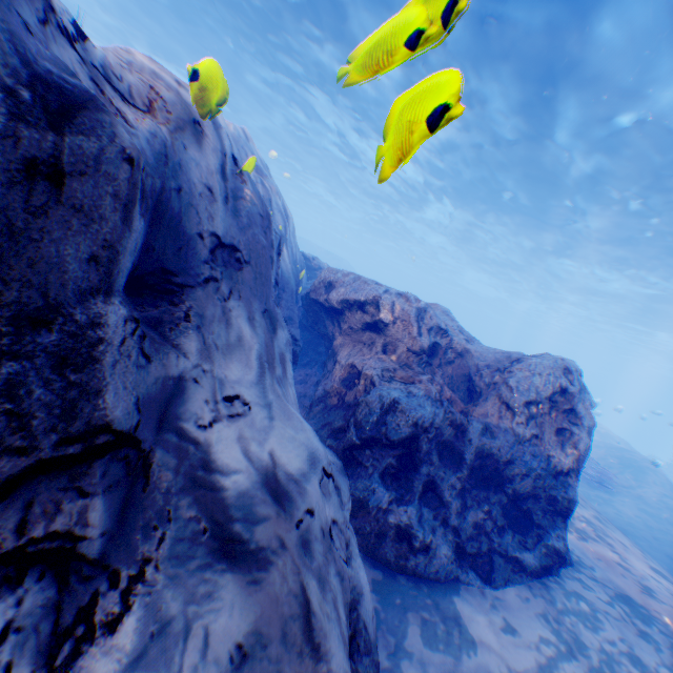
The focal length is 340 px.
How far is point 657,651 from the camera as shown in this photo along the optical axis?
395cm

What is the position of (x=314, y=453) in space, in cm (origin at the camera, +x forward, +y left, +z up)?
(282, 18, -98)

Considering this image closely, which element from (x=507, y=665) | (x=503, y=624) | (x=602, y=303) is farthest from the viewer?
(x=602, y=303)

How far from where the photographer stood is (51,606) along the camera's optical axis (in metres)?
1.58

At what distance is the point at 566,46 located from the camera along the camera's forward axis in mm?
10383

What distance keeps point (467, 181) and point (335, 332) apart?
1984 cm

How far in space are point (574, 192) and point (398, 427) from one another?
19.7 m

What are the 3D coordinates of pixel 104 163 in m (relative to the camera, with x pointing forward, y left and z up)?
(1.55, 1.07, 0.80)

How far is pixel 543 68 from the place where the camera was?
1148cm

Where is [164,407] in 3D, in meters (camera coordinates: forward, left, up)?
(2.19, 1.12, -0.46)

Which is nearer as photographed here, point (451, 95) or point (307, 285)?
point (451, 95)

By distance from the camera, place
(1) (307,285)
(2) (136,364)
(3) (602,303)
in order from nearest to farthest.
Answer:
(2) (136,364)
(1) (307,285)
(3) (602,303)

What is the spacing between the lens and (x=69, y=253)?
60.7 inches

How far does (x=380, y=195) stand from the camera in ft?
107

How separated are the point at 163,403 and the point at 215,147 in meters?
2.55

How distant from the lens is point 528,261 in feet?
104

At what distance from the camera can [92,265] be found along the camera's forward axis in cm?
166

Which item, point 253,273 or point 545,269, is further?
point 545,269

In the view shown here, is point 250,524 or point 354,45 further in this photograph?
point 354,45

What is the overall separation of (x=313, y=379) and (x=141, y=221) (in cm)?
566

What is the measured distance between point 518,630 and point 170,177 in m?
5.55

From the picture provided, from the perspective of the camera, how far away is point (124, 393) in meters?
1.81

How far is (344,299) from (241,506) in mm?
4646
